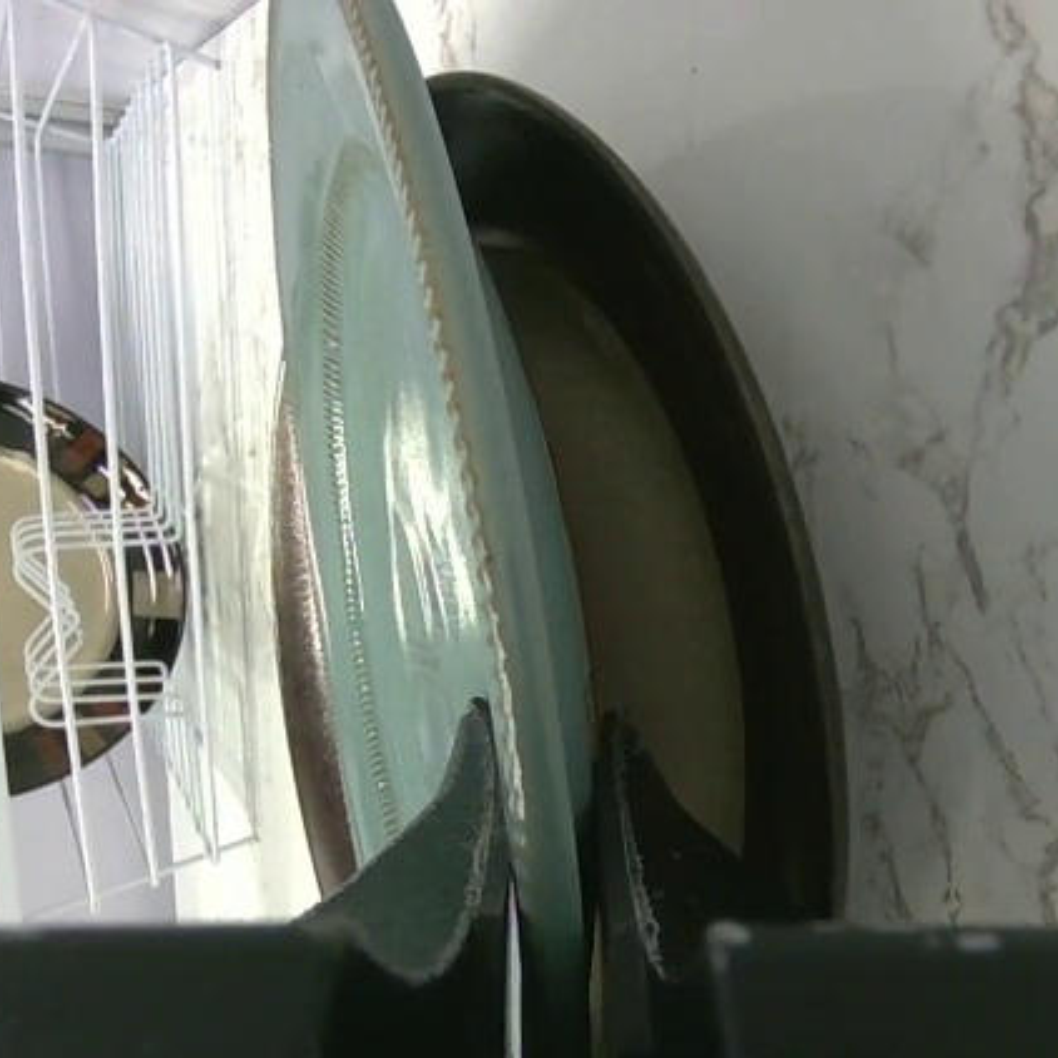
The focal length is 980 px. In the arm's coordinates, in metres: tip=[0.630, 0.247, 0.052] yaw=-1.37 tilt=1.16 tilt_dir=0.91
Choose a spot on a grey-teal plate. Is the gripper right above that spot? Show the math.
Grey-teal plate: at (397, 452)
Spot straight below the gripper: (737, 713)
Offset right in the picture ≈ -0.077 m
Offset up in the picture ≈ 0.047 m
Picture right, in the arm's axes = (cos(yaw), sin(yaw)) = (cos(-1.37), sin(-1.37)) = (0.199, -0.980)
Picture up, in the arm's axes = (-sin(yaw), cos(yaw)) = (0.980, 0.199)
Move = offset right * picture right + offset up * picture up = -0.077 * (0.199, -0.980) + 0.047 * (0.980, 0.199) = (0.031, 0.085) m
New position = tip + move = (0.630, 0.247) + (0.031, 0.085) = (0.661, 0.332) m
Distance to move = sqrt(0.031^2 + 0.085^2) = 0.090 m
Lined up (within 0.02 m)? 0.090 >= 0.02, so no
